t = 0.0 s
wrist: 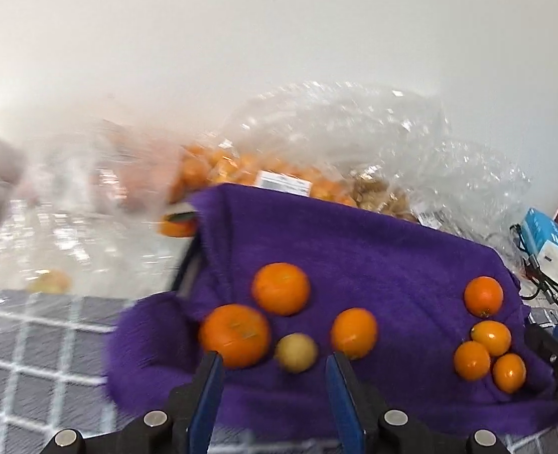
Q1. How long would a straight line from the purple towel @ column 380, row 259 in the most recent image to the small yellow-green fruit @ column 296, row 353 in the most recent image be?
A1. about 16 cm

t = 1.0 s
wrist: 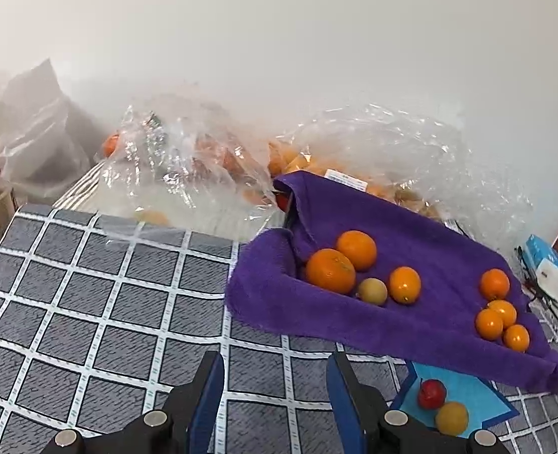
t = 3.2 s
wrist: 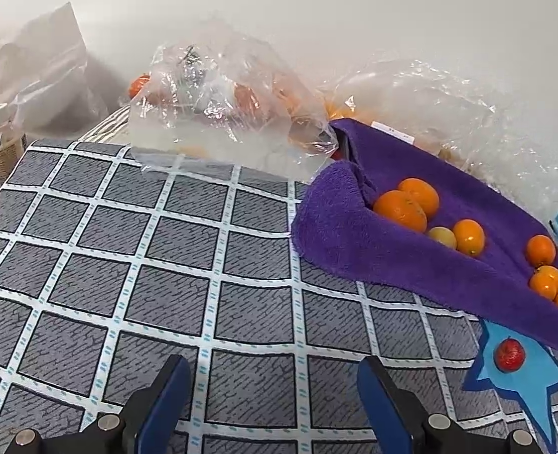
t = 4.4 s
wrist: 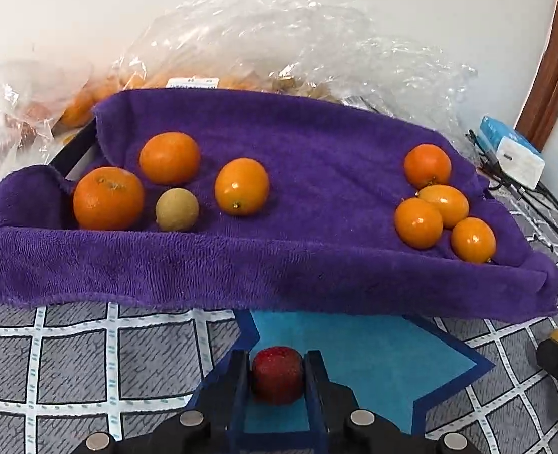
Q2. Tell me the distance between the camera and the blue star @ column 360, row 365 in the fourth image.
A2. about 13 cm

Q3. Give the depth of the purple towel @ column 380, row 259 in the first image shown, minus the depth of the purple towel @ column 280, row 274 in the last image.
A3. 17 cm

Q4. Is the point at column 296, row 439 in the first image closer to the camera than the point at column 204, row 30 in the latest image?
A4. yep

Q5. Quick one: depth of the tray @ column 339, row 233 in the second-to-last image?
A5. about 17 cm

